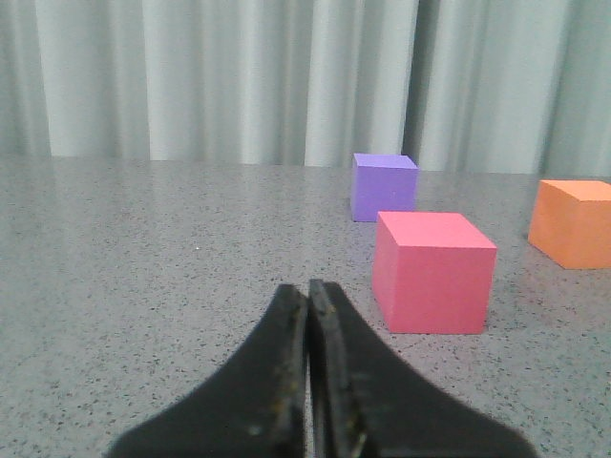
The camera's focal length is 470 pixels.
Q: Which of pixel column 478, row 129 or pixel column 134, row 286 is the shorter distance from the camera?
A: pixel column 134, row 286
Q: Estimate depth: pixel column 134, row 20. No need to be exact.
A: 659 millimeters
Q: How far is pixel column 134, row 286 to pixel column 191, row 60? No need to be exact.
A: 440 millimeters
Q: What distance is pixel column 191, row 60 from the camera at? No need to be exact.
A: 684 millimeters
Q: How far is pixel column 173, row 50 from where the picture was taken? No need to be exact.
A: 665 millimeters
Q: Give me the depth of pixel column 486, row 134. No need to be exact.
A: 736 millimeters
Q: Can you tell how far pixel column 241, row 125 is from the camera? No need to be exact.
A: 704 millimeters
